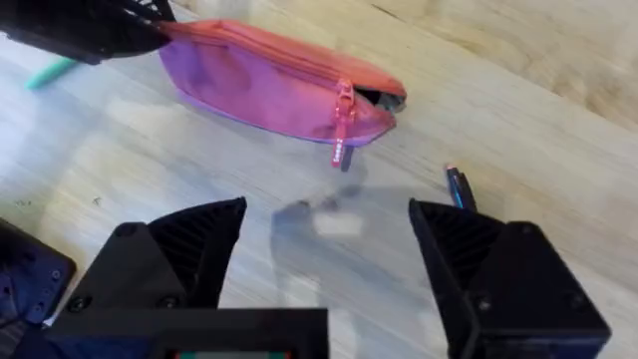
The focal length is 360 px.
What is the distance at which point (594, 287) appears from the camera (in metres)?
0.347

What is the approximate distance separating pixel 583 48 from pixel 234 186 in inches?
14.61

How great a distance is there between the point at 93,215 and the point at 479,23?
0.441 m

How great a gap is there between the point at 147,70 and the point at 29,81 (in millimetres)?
128

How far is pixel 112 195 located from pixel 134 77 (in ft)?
0.415

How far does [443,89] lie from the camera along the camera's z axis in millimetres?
363

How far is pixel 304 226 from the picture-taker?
0.366 m

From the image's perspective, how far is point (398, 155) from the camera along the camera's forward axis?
36.3 cm

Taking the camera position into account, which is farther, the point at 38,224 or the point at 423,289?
the point at 38,224

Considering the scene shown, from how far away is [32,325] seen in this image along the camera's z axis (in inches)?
14.67

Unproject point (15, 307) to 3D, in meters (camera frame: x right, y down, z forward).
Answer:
(-0.314, 0.136, 0.371)

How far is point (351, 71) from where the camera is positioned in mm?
284

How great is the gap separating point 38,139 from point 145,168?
0.122m

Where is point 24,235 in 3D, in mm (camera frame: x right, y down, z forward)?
(-311, 64, 379)

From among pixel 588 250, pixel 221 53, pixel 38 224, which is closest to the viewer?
pixel 221 53

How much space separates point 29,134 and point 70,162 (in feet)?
0.181

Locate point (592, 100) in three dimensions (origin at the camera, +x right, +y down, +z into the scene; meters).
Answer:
(0.261, -0.072, 0.353)

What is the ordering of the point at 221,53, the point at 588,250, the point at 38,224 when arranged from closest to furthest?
1. the point at 221,53
2. the point at 588,250
3. the point at 38,224

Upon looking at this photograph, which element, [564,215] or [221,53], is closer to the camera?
[221,53]

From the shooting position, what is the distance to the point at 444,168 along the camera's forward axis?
360 mm

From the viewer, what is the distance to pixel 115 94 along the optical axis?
0.383 metres

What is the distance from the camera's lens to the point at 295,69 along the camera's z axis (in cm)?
28.7

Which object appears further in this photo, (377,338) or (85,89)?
(85,89)
